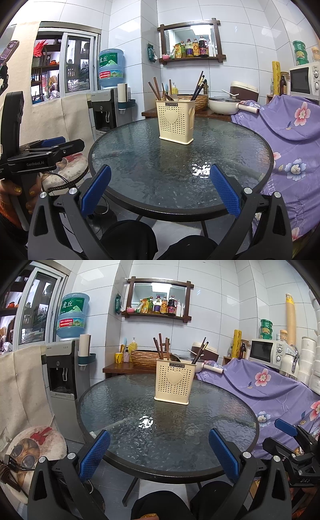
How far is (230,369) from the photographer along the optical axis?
3.462 feet

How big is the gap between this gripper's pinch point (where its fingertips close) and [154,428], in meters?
0.198

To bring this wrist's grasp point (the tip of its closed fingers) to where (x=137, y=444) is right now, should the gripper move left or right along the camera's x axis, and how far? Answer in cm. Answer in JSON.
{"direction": "left", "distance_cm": 5.0}

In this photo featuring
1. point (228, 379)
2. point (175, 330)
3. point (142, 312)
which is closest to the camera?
point (228, 379)

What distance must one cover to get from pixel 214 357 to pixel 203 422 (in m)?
1.009

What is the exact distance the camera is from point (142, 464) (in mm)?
205

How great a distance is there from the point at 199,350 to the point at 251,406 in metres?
0.616

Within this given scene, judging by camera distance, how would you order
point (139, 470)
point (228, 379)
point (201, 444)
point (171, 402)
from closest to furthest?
1. point (139, 470)
2. point (201, 444)
3. point (171, 402)
4. point (228, 379)

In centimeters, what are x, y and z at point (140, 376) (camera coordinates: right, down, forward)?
(-12.4, -11.5, 77.7)

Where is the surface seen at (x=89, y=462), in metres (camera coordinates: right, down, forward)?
(-0.050, 0.048, 0.068)

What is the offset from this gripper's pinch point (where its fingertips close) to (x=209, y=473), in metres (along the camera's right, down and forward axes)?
(0.095, 0.116, 0.055)

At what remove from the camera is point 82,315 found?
2.207 feet

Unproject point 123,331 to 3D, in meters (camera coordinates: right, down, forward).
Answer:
(-0.417, -0.730, 1.238)

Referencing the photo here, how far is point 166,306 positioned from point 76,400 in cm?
126.1

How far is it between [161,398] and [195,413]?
141mm

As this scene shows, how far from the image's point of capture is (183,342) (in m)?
1.310

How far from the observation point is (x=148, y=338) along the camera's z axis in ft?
4.206

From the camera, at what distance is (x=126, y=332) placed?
1.244 meters

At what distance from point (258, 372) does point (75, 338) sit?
58.42 inches

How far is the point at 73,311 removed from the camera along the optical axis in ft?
1.942

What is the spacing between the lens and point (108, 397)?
0.455 meters

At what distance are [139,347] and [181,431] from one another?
4.028 ft

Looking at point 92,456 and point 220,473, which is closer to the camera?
point 92,456

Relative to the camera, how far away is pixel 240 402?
1.729ft

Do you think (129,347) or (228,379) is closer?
(228,379)

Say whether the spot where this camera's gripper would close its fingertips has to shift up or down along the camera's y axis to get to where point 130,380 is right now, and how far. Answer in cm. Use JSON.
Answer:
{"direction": "up", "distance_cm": 11.4}

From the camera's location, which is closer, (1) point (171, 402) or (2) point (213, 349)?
(1) point (171, 402)
